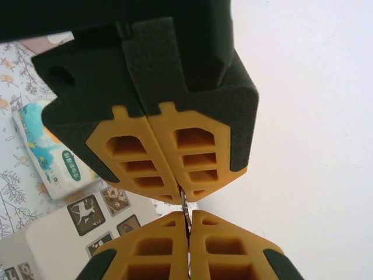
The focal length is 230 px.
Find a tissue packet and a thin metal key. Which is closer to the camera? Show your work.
Tissue packet: at (51, 156), depth ≈ 30.9 cm
Thin metal key: at (185, 207), depth ≈ 9.4 cm
Comparison: 9.4 < 30.9
Closer: thin metal key
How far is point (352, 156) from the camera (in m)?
0.48
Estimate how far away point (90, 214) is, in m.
0.28
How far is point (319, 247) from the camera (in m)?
0.52
